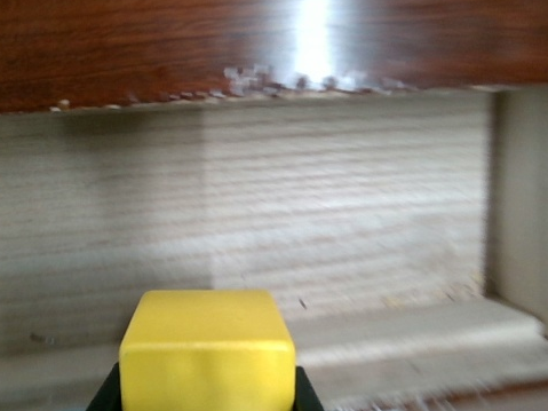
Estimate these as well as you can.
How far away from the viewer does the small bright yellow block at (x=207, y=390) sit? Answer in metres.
From the viewpoint of this photo, the small bright yellow block at (x=207, y=390) is 0.126 m away.
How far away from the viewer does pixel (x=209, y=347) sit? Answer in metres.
From the viewpoint of this photo, pixel (x=209, y=347) is 0.125 m away.
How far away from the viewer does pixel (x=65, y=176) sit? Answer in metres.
From the viewpoint of this photo, pixel (x=65, y=176) is 0.223 m away.
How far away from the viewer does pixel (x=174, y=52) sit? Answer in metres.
From the viewpoint of this photo, pixel (x=174, y=52) is 0.141 m away.
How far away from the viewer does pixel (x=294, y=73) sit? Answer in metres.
From the viewpoint of this photo, pixel (x=294, y=73) is 0.149 m away.
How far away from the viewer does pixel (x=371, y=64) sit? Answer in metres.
From the viewpoint of this photo, pixel (x=371, y=64) is 0.154 m away.
